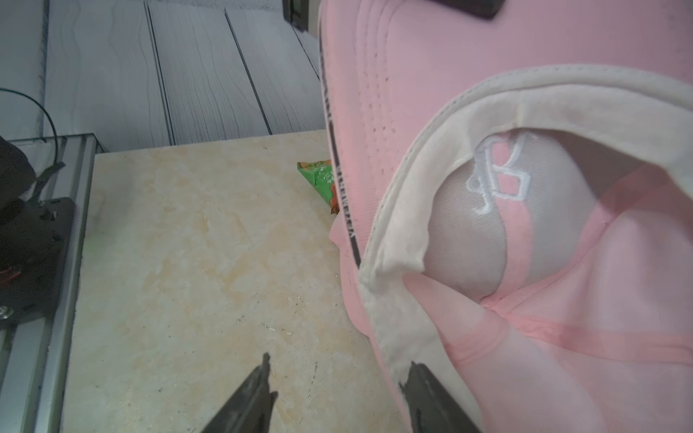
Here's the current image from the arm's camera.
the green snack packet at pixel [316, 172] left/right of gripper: Left.
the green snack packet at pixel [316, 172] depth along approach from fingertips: 0.38 m.
